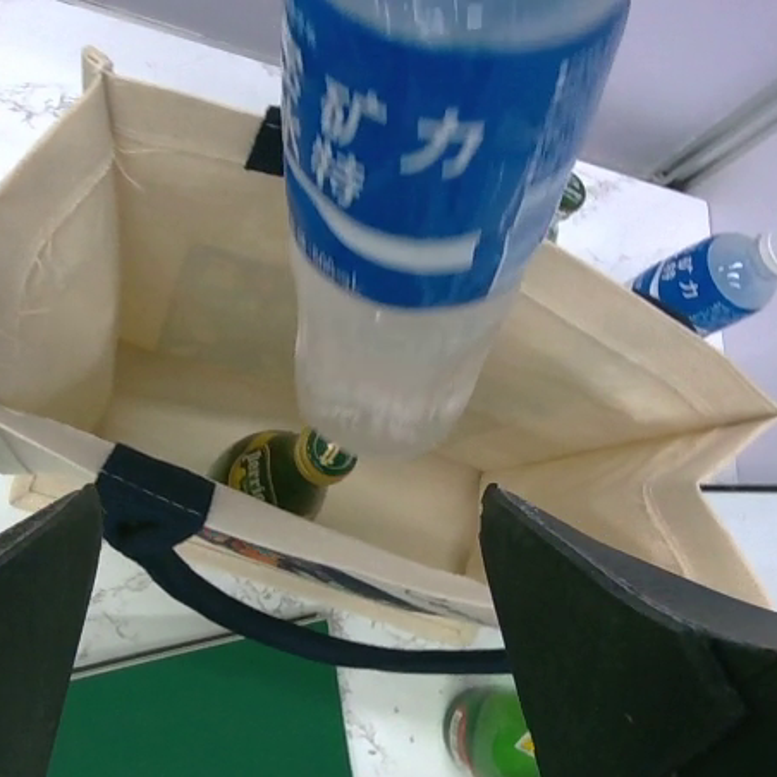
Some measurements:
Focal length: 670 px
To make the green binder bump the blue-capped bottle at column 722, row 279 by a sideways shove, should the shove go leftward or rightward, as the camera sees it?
Rightward

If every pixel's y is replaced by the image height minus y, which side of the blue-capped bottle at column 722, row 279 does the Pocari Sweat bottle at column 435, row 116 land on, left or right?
Left

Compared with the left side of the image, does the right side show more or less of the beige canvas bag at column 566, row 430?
More

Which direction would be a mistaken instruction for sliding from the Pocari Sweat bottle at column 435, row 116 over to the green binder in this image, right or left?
Right

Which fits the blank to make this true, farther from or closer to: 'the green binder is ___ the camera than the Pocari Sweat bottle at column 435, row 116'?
Farther from

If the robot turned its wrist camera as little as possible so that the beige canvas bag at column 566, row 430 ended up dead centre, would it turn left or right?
Right

